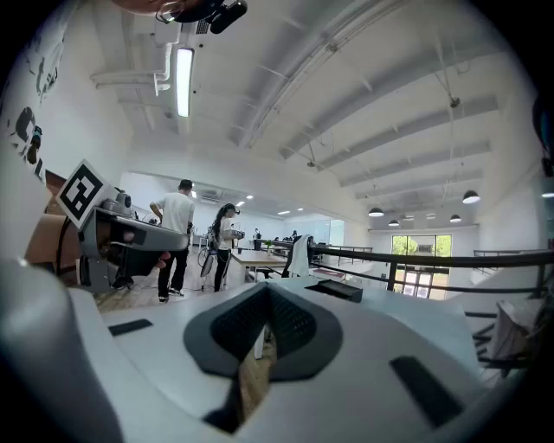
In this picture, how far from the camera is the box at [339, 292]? 0.64 metres
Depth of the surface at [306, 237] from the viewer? 1.56 metres
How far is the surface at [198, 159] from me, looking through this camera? 2.93 metres
